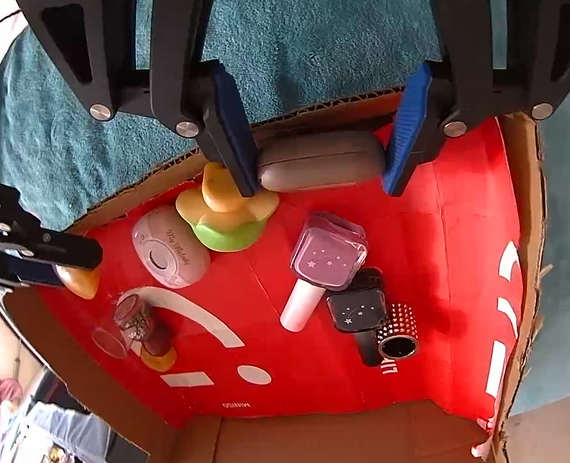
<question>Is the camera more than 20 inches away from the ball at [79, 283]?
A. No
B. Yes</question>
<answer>A.</answer>
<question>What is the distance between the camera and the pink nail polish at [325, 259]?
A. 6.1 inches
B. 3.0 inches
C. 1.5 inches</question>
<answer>A.</answer>
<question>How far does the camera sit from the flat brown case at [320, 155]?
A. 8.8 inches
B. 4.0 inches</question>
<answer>B.</answer>
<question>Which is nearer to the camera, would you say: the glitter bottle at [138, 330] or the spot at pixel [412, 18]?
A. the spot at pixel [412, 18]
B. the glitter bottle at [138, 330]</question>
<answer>A.</answer>
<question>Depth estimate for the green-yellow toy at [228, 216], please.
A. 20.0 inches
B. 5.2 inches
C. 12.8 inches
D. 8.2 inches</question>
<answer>B.</answer>
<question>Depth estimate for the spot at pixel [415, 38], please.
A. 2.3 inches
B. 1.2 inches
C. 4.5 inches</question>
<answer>C.</answer>
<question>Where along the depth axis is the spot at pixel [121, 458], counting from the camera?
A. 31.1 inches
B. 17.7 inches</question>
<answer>A.</answer>
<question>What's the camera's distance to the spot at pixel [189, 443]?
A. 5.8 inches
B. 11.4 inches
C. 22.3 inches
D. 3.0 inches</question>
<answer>B.</answer>
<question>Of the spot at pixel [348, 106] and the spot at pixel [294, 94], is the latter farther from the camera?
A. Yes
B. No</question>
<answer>A.</answer>
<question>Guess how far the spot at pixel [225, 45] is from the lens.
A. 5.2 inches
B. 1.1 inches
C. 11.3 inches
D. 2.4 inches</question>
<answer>A.</answer>
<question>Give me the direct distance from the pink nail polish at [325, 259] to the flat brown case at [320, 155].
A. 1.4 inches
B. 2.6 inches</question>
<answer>B.</answer>
